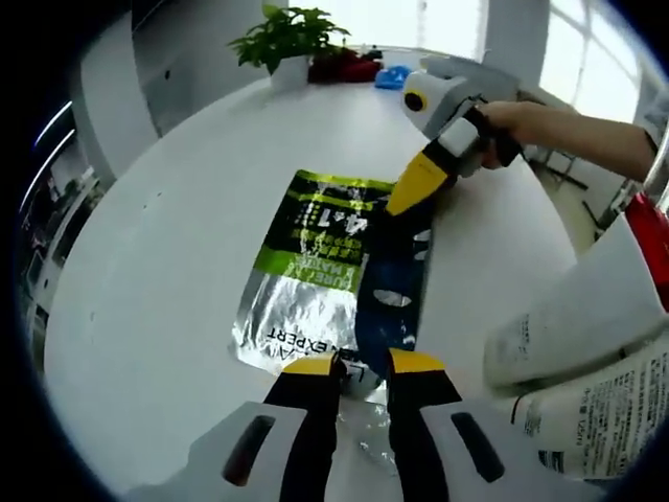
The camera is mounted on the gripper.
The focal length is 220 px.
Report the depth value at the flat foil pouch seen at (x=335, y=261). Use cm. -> That's 16 cm.
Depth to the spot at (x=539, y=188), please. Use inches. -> The camera is 9 in from the spot at (x=539, y=188).
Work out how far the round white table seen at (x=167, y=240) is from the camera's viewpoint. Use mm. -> Depth: 185 mm.
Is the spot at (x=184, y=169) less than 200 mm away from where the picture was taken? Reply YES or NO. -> NO
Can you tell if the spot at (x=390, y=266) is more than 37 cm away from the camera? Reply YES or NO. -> NO
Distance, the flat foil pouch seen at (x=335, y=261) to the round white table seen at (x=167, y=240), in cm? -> roughly 20 cm
